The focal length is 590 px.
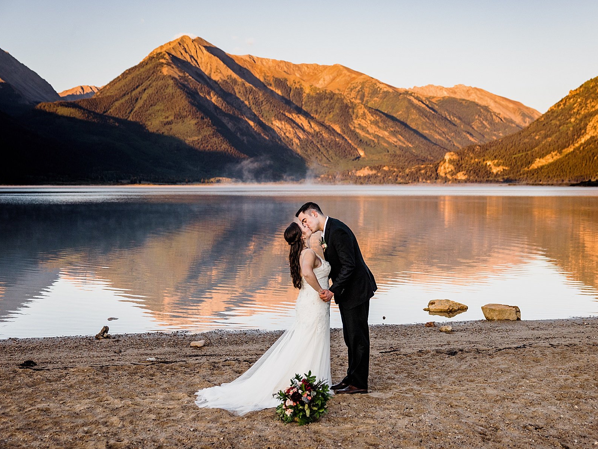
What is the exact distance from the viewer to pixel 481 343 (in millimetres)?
11933

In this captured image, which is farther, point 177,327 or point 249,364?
point 177,327

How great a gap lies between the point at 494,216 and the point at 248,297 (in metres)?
51.5

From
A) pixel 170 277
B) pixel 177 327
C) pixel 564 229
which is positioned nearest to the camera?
pixel 177 327

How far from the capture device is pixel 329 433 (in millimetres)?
6822

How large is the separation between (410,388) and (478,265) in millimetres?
20680

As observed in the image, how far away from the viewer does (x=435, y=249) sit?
114ft

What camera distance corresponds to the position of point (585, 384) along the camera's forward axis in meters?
8.54

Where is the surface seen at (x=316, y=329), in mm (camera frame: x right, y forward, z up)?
(243, 7936, -1423)

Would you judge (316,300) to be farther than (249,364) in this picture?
No

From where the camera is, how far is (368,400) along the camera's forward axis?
795cm

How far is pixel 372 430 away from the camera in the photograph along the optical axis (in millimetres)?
6827

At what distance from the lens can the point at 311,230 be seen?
7.44 metres

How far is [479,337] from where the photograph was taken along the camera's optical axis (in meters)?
12.6

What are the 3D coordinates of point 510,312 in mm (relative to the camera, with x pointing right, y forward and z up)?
(5551, 15353, -2306)

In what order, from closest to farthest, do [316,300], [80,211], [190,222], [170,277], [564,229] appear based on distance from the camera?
[316,300] < [170,277] < [564,229] < [190,222] < [80,211]

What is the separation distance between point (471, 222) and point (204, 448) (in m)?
53.5

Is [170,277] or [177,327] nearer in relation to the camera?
[177,327]

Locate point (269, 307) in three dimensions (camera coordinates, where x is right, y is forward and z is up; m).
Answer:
(-0.91, 17.86, -2.52)

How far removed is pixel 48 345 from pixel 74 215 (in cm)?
5720

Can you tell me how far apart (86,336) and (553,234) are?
126 ft

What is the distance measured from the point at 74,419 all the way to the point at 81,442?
75 cm

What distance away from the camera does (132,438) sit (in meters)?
6.62
